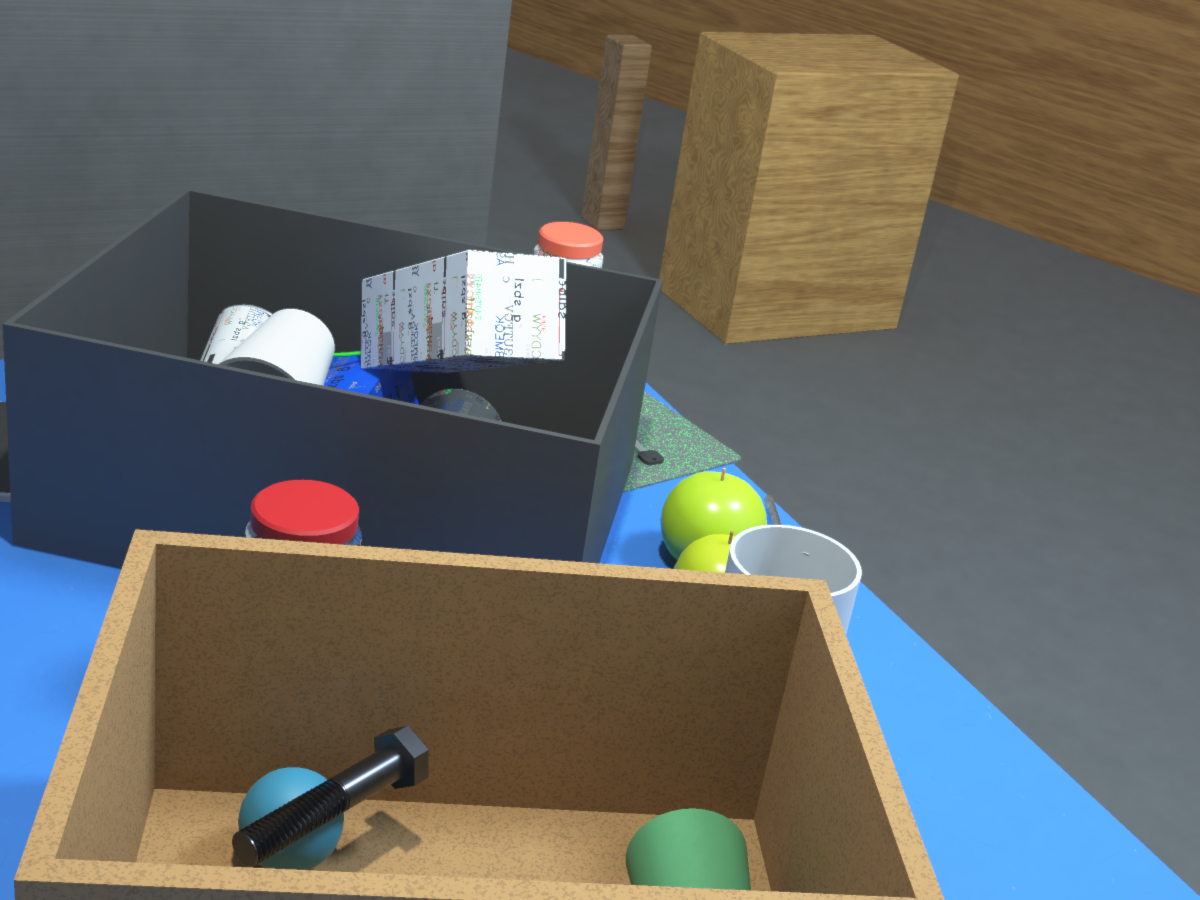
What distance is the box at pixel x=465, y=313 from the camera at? 1.04 m
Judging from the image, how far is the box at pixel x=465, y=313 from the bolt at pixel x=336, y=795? 0.35 m
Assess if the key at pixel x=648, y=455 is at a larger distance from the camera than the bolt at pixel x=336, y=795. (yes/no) Yes
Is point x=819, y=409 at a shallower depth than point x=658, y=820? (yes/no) No
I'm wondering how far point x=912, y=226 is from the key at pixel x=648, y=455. 2.21 m
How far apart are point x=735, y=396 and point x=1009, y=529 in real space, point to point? 0.62 m
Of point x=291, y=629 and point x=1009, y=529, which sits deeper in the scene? Point x=1009, y=529
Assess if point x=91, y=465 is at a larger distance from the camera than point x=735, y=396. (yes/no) No
